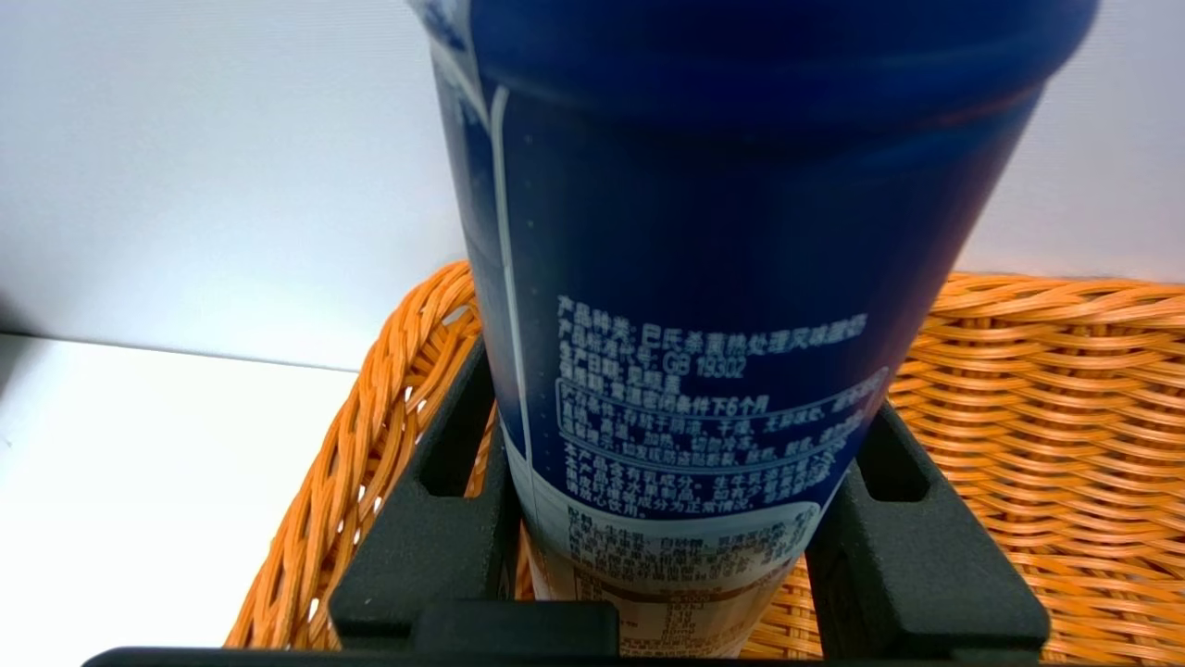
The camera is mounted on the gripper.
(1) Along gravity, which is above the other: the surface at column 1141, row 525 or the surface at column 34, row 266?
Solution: surface at column 34, row 266
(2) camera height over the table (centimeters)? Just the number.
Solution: 21.1
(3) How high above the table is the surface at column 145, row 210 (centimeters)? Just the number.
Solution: 9.0
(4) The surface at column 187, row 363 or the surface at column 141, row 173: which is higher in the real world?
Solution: surface at column 141, row 173
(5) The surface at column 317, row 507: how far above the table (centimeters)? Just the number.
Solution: 8.7
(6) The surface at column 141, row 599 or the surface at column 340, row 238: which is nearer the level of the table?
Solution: surface at column 141, row 599
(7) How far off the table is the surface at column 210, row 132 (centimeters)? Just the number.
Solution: 12.2
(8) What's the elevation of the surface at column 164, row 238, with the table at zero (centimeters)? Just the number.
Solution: 7.7
